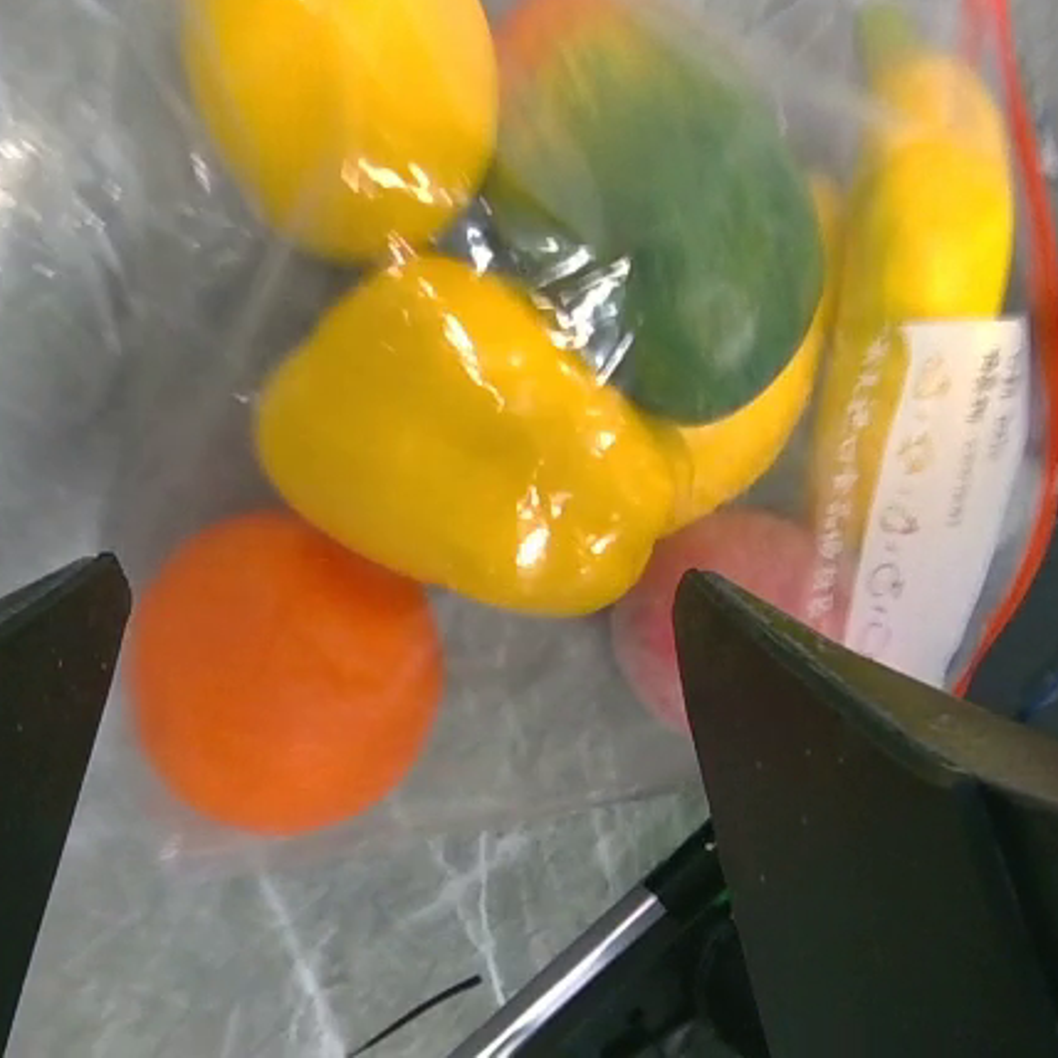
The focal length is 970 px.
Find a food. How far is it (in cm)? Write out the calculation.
Location: (465, 443)
Edges: (326, 317), (611, 602)
Size in the image = √((611 - 326)² + (602 - 317)²) = 403 px
Physical size ≈ 8.8 cm
Distance = focal length × physical size / size in the image = 970 × 8.8 / 403 = 21.2 cm
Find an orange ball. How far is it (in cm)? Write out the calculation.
Location: (285, 676)
Edges: (200, 815), (349, 553)
Size in the image = √((349 - 200)² + (815 - 553)²) = 301 px
Physical size ≈ 6.7 cm
Distance = focal length × physical size / size in the image = 970 × 6.7 / 301 = 21.6 cm
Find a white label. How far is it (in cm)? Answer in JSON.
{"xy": [945, 490], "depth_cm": 24.1}
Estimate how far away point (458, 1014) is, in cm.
32.2
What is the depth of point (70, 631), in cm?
12.8
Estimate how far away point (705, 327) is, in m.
0.199
